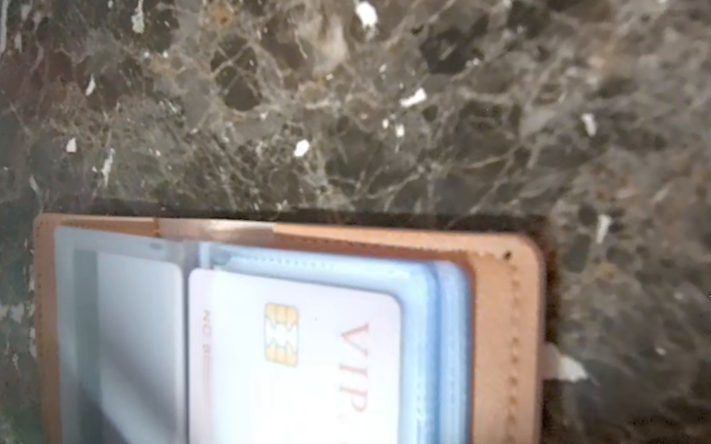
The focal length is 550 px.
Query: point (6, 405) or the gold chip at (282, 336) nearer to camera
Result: gold chip at (282, 336)
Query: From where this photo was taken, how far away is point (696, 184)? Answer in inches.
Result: 2.9
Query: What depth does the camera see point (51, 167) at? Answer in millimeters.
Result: 190
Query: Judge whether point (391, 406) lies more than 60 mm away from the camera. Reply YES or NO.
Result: YES
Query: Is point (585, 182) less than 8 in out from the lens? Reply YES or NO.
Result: YES
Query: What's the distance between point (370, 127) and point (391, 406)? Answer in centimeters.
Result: 4.9
